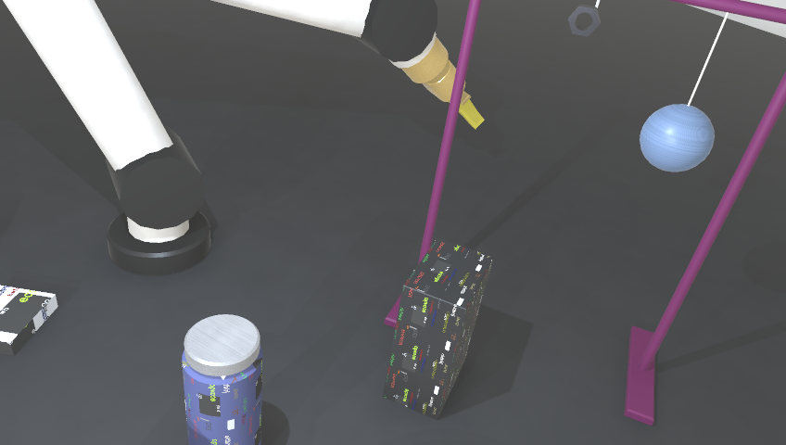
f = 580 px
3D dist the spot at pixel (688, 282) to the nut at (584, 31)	11.7 in
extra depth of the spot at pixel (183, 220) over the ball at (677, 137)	7.4 in
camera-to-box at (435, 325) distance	22.1 in
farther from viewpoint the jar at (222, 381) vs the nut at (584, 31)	the nut
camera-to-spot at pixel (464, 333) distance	23.4 in
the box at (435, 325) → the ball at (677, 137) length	11.4 in
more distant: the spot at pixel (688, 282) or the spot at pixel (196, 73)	the spot at pixel (196, 73)
